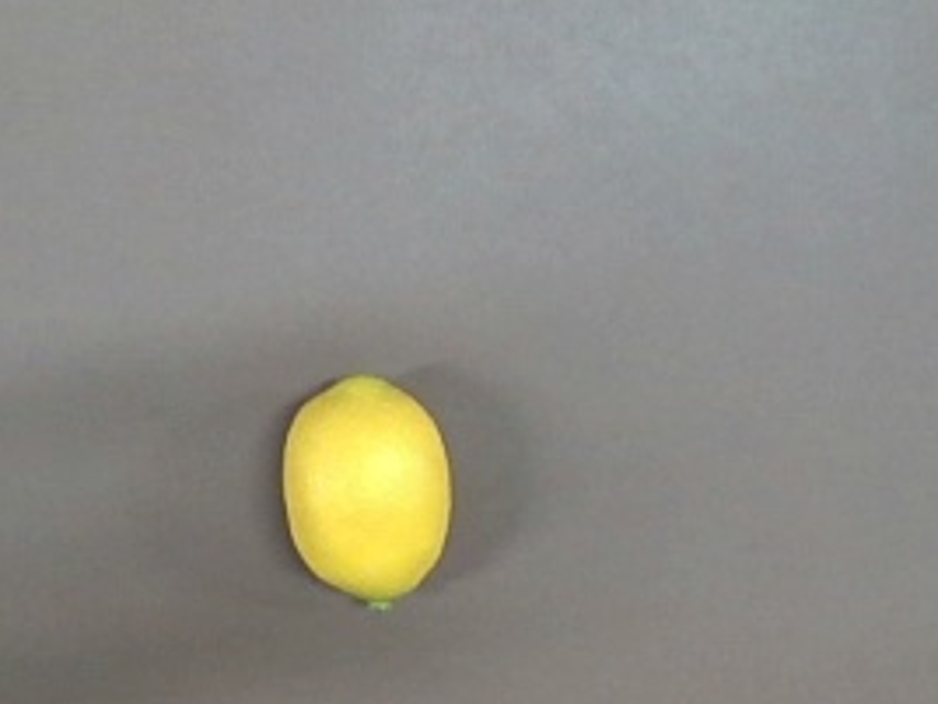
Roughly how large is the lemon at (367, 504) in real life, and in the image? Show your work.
Physical size: about 8.7 cm
Endpoints: (367, 376), (367, 600)
Size in the image = 600 - 376 = 224 px
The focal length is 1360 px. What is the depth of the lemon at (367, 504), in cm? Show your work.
Depth = focal length * physical size / size in the image = 1360 * 8.7 / 224 = 52.8 cm
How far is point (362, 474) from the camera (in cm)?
50.6
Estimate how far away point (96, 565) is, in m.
0.56
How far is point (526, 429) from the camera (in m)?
0.55
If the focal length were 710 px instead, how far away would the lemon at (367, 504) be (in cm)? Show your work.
Depth = focal length * physical size / size in the image = 710 * 8.7 / 224 = 27.6 cm
